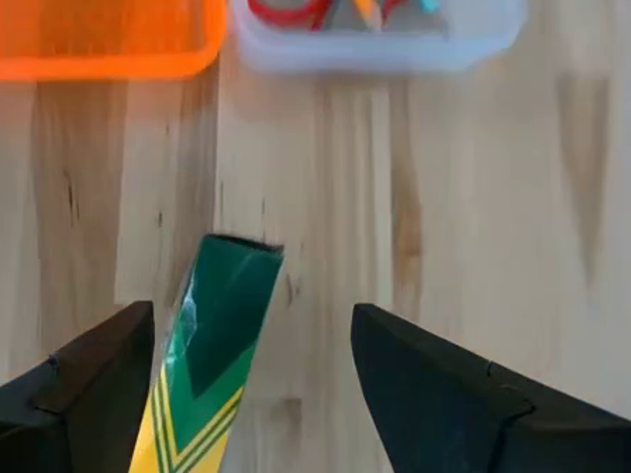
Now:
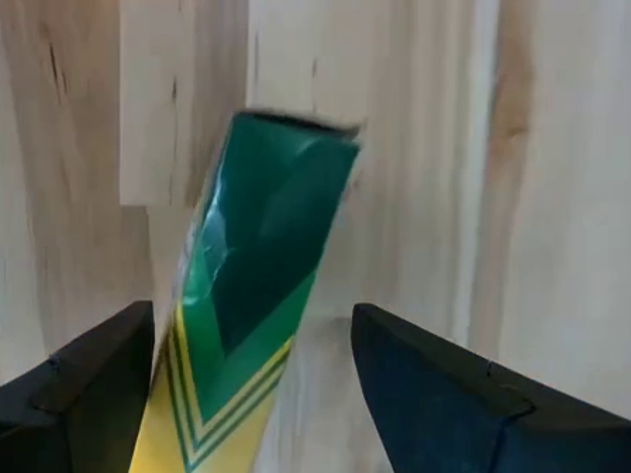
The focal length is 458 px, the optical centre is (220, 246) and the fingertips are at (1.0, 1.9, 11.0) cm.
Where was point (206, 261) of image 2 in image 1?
[182, 331]
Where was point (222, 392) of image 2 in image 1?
[193, 428]
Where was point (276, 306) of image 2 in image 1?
[230, 364]
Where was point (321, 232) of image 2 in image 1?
[262, 313]
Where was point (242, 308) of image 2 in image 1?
[210, 365]
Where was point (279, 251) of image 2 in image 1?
[232, 324]
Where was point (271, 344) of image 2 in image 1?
[226, 393]
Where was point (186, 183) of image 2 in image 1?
[166, 289]
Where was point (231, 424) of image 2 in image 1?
[197, 455]
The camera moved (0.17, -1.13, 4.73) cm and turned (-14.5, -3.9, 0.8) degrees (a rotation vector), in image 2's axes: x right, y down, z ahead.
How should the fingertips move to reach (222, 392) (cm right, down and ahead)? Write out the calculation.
Match in image 1: (193, 428)
Lens distortion: small
Without the rotation = (193, 428) rotated by (14.5, 3.9, -0.8) degrees = (227, 304)
Shift in y = 304 - 392 = -88 px
Pixels from centre = 304 - 246 = 58 px
Depth = (focal length × move down - pixels from centre × move ahead) / shift = (458 × (-1.13) - 58 × 4.73) / (-88) = (-517.54 - 274.34) / (-88) = -791.88 / (-88) = 9.0 cm
Right of the camera = (x - centre x) × depth / focal length = (222 - 220) × 9.0 / 458 = 0.0 cm
Down from the camera = (y - centre y) × depth / focal length = (392 - 246) × 9.0 / 458 = 2.9 cm
From the fingertips = (right, down, depth) - fingertips = (0.0, 2.9, 9.0) - (1.0, 1.9, 11.0) = (-1.0, 1.0, -2.0) cm
Would the fingertips close on that exact spot? yes
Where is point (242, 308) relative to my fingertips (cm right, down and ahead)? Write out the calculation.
Match in image 1: (210, 365)
Lens distortion: small
Without the rotation = (210, 365) rotated by (14.5, 3.9, -0.8) degrees = (242, 246)
Shift in y = 246 - 308 = -62 px
Pixels from centre = 246 - 246 = 0 px
Depth = (focal length × move down - pixels from centre × move ahead) / shift = (458 × (-1.13) - 0 × 4.73) / (-62) = (-517.54 - 0) / (-62) = -517.54 / (-62) = 8.3 cm
Right of the camera = (x - centre x) × depth / focal length = (242 - 220) × 8.3 / 458 = 0.4 cm
Down from the camera = (y - centre y) × depth / focal length = (308 - 246) × 8.3 / 458 = 1.1 cm
From the fingertips = (right, down, depth) - fingertips = (0.4, 1.1, 8.3) - (1.0, 1.9, 11.0) = (-0.6, -0.8, -2.7) cm
Would the fingertips close on that exact spot? maybe
